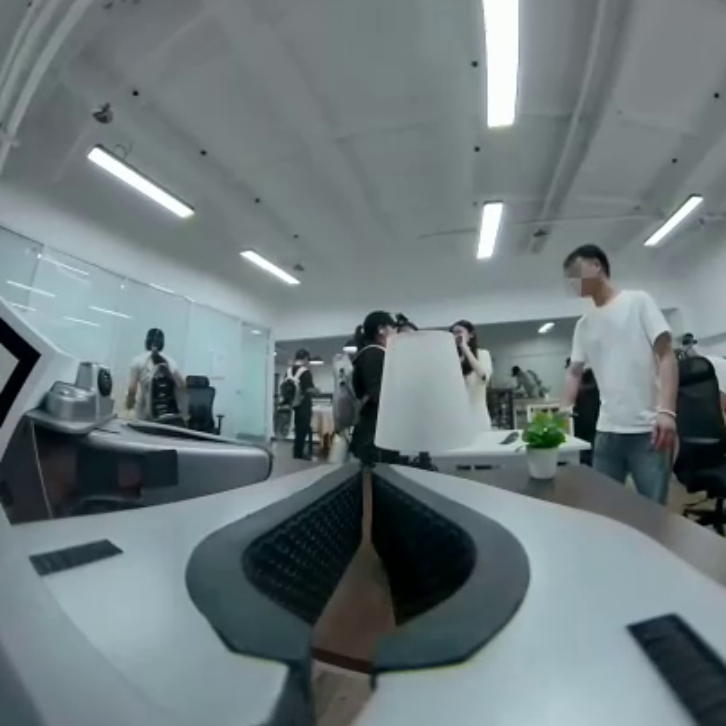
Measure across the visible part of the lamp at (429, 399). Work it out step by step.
Physical span ≈ 12.7 cm
Endpoints: (380, 399), (466, 399)
Span in the image = 466 - 380 = 86 px
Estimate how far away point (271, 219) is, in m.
3.855
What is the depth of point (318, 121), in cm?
233.7
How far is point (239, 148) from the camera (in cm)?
255.4
